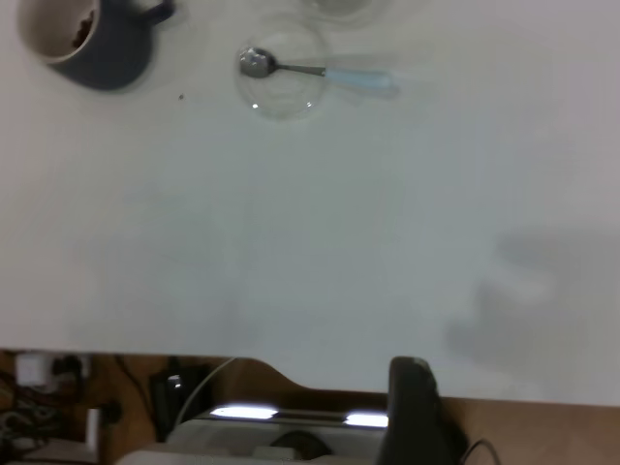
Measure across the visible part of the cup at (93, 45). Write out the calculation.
Physical size ≈ 10.5 cm
Endpoints: (25, 45), (152, 45)
Size in the image = 152 - 25 = 127 px
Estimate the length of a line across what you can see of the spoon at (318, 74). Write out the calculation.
Physical size ≈ 13.6 cm
Endpoints: (239, 59), (389, 89)
Size in the image = sqrt((389 - 239)^2 + (89 - 59)^2) = 153 px
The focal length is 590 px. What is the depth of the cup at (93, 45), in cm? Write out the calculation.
Distance from the camera = focal length * physical size / size in the image = 590 * 10.5 / 127 = 48.8 cm
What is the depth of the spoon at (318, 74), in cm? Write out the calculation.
Distance from the camera = focal length * physical size / size in the image = 590 * 13.6 / 153 = 52.4 cm
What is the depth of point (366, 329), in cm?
50.1
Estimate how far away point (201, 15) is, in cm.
53.8
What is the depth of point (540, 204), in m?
0.471
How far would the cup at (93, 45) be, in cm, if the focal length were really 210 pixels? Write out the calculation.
Distance from the camera = focal length * physical size / size in the image = 210 * 10.5 / 127 = 17.4 cm
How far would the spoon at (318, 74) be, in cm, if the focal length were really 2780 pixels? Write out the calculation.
Distance from the camera = focal length * physical size / size in the image = 2780 * 13.6 / 153 = 247.1 cm
